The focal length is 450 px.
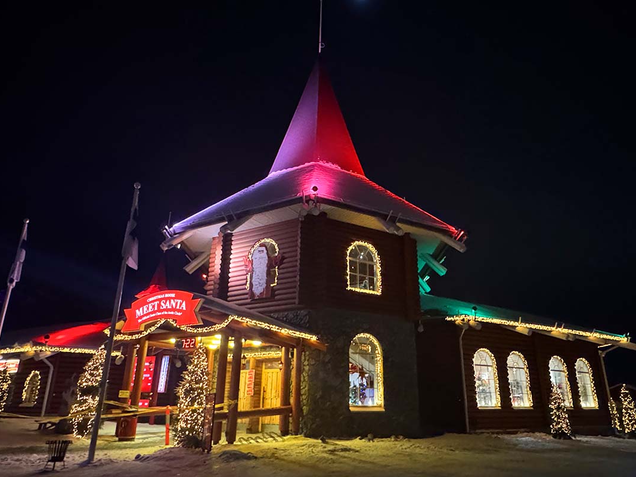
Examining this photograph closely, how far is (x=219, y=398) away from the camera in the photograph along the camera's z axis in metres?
11.3

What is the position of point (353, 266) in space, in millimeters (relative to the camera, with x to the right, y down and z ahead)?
(1256, 986, 15721)

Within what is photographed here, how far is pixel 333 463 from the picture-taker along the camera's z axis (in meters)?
9.66

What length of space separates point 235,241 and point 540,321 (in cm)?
1411

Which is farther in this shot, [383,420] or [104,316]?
[104,316]

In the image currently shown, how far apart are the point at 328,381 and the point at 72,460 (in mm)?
6872

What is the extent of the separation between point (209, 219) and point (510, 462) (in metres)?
12.1

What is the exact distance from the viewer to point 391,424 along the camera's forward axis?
1441cm

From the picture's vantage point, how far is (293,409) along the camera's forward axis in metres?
13.3

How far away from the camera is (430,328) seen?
17482 mm

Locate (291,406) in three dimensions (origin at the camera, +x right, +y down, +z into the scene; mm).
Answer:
(-796, 4995, 13411)

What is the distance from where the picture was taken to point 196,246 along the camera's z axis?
63.1 feet

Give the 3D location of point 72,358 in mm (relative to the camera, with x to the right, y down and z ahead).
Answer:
(-11805, 5739, 21845)

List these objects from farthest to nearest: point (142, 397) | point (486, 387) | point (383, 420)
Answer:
point (142, 397) → point (486, 387) → point (383, 420)

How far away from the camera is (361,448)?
11.8 metres

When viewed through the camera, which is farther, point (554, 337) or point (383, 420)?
point (554, 337)

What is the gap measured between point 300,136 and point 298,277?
26.9ft

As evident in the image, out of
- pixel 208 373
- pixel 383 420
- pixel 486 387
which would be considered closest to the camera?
pixel 208 373

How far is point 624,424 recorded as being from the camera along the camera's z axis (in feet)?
63.9

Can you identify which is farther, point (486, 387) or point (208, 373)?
point (486, 387)

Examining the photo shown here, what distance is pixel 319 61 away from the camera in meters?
23.6

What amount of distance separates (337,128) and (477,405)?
517 inches

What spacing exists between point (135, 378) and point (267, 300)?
15.4 feet
